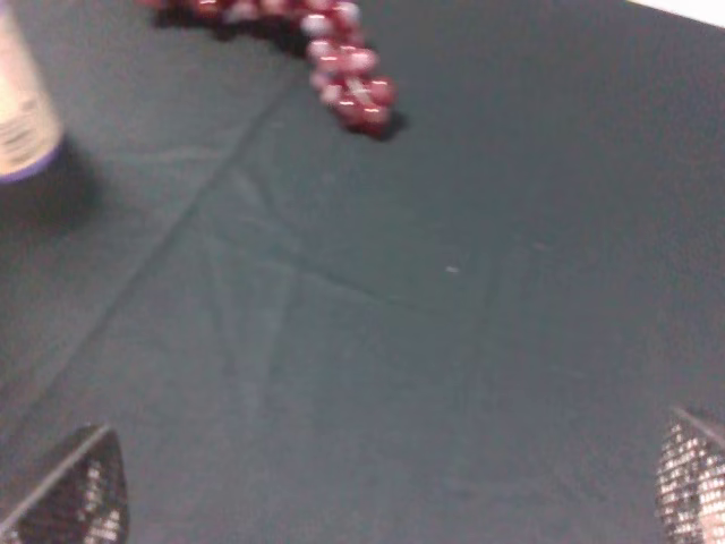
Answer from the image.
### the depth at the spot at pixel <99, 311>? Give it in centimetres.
It's 40.1 cm away.

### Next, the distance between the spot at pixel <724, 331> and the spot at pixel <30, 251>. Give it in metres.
That's roughly 0.422 m.

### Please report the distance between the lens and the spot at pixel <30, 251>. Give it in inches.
16.6 in, roughly.

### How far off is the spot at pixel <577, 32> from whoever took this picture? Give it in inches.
About 22.0 in from the camera.

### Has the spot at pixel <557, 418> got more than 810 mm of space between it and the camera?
No

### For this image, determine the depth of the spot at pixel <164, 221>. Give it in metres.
0.438 m, roughly.

